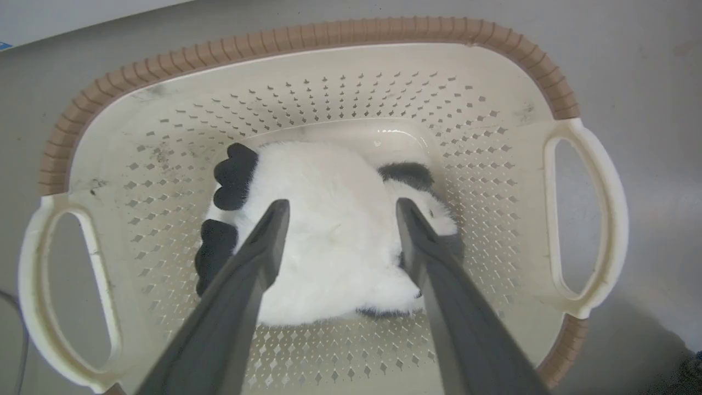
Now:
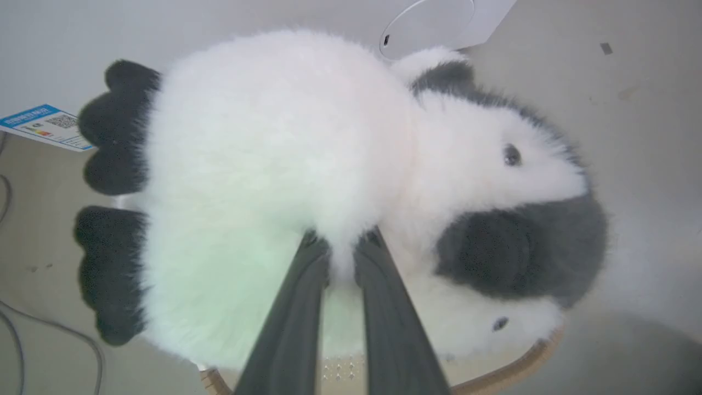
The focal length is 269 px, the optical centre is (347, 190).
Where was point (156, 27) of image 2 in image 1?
out of view
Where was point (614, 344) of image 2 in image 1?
[595, 322]
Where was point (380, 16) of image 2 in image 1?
out of view
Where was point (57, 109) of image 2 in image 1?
out of view
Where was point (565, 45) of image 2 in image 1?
out of view
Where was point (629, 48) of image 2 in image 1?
out of view
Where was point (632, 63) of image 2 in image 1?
out of view
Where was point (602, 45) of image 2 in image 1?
out of view
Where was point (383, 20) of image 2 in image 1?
out of view
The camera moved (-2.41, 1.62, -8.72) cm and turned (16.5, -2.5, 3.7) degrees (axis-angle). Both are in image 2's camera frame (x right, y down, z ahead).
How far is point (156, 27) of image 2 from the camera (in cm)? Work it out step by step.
Match in image 1: out of view, so can't triangulate
Estimated depth ≈ 22.2 cm
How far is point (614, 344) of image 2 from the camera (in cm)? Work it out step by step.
Match in image 1: (595, 322)
Lens distortion: too large to triangulate
Estimated depth ≈ 32.3 cm
